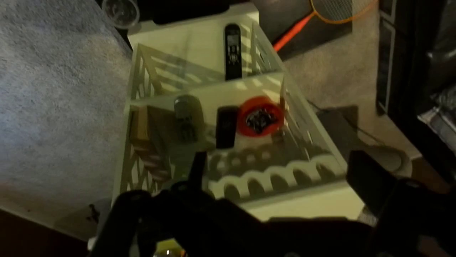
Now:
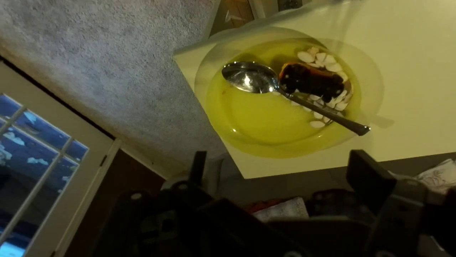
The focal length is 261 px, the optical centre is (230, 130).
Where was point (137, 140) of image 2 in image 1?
[6, 189]
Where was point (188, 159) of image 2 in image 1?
[77, 202]
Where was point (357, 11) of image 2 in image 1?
hidden
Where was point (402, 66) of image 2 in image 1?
hidden
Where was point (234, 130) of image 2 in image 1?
out of view
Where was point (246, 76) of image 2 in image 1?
out of view
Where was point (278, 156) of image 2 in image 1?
out of view
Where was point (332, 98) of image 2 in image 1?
out of view
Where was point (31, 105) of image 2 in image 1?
out of view
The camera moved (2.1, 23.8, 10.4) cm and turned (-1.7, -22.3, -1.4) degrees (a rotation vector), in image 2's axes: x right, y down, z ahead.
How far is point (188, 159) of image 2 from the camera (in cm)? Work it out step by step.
Same point in image 1: (77, 202)
Lens distortion: small
Without the rotation = (77, 202) rotated by (1.7, 22.3, 1.4) degrees = (192, 183)
Shift in y = 183 - 159 = 24 px
Pixels from centre = 183 - 130 = 53 px
Depth = (focal length * move down - pixels from centre * move ahead) / shift = (261 * 23.8 - 53 * 10.4) / 24 = (6211.8 - 551.2) / 24 = 5660.6 / 24 = 235.9 cm
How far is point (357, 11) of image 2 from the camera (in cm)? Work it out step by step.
Same point in image 1: hidden, so can't triangulate
Depth: about 25.0 cm
